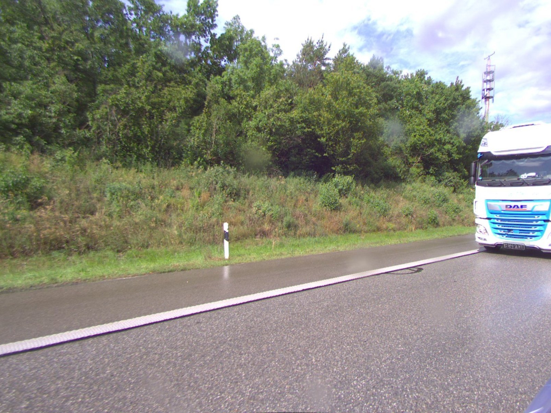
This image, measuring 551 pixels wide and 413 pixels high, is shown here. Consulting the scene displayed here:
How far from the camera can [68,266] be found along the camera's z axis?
28.2ft

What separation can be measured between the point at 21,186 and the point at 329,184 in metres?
15.1

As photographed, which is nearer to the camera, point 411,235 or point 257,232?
point 257,232

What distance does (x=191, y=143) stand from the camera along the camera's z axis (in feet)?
56.9

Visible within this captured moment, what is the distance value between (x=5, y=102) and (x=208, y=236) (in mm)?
9936

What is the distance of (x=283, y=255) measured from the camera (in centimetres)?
989

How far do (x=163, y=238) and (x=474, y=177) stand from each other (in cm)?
1022

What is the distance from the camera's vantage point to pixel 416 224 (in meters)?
20.0

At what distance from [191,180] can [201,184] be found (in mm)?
1029

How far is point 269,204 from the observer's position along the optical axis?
1468 centimetres

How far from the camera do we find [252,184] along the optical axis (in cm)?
1681

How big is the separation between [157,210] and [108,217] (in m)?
1.54

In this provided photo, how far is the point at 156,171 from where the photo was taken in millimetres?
14273

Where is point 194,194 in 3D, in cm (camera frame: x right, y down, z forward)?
(-334, -46, 1428)

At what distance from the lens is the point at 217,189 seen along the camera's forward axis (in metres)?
14.9

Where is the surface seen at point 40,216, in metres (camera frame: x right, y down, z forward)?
(-6.52, 0.28, 9.84)

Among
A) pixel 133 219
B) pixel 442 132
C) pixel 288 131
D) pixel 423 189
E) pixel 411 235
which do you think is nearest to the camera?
pixel 133 219

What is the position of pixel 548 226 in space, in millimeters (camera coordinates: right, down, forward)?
(7524, 547, 9084)

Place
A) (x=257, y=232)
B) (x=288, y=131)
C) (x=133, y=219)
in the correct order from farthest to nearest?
(x=288, y=131)
(x=257, y=232)
(x=133, y=219)

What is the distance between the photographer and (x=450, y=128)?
31.9 metres

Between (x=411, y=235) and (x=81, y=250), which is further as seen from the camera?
(x=411, y=235)

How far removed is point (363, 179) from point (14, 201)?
19.2 metres
